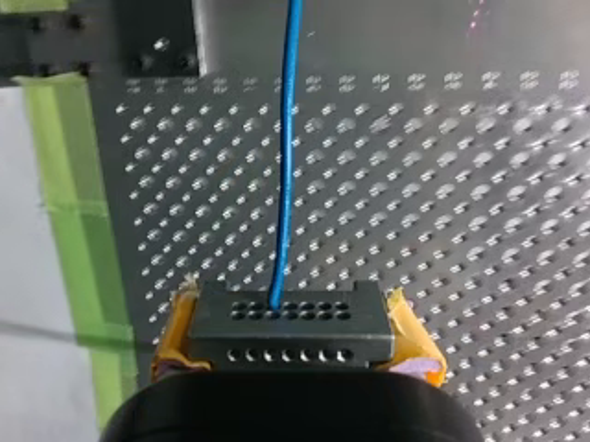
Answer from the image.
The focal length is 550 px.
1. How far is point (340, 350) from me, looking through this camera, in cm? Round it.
11
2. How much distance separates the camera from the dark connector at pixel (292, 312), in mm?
118
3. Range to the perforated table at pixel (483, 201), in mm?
339
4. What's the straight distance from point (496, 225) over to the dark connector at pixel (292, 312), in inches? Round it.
10
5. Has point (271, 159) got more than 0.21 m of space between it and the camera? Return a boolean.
True
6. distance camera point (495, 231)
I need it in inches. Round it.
14
